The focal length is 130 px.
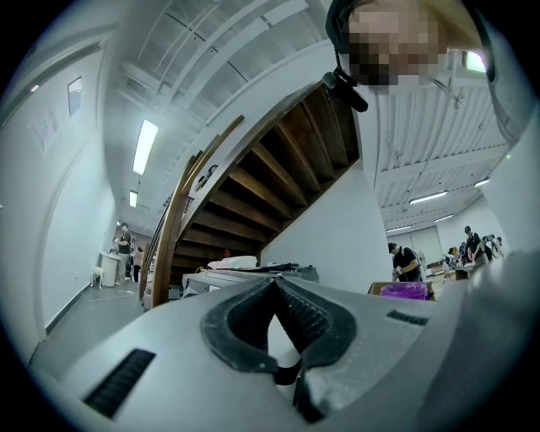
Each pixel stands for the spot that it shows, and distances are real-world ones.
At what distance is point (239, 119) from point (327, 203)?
1.497m

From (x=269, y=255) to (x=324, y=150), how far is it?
65.76 inches

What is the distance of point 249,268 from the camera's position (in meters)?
0.654

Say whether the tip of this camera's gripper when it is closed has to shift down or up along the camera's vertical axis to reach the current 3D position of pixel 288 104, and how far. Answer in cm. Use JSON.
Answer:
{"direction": "up", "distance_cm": 87.7}

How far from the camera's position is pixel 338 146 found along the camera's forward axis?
1.322m

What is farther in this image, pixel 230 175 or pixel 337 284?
pixel 337 284

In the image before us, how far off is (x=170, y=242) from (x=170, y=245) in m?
0.025

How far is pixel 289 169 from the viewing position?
1.337m

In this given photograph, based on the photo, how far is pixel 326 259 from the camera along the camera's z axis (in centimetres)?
150.5

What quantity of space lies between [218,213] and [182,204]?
42.4cm

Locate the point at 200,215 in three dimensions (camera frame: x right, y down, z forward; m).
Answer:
(-0.694, 0.009, 1.146)

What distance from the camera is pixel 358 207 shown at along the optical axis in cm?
148.1

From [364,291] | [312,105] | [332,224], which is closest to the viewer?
[312,105]

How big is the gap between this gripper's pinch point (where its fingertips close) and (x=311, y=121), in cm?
125.6

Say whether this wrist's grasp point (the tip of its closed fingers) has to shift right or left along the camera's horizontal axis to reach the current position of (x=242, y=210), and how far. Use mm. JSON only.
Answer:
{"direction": "left", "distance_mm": 318}

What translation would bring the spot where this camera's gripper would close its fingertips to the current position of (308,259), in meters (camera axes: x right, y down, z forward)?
(0.487, 0.554, 1.526)

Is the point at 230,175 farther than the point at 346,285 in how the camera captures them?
No

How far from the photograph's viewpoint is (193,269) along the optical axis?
5.091 feet

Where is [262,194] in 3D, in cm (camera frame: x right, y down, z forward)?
(-9.2, -21.0, 130.5)

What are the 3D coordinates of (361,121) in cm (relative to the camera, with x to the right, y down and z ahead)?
(91.0, -94.3, 96.2)

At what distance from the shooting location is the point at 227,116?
1011 mm

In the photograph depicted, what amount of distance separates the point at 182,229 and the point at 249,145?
3.248ft

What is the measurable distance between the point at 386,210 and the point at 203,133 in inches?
192.84

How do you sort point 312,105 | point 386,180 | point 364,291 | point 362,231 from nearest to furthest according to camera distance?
point 312,105
point 364,291
point 362,231
point 386,180

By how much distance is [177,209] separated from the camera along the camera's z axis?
3.903ft

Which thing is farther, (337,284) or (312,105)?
(337,284)

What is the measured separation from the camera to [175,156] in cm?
165.1
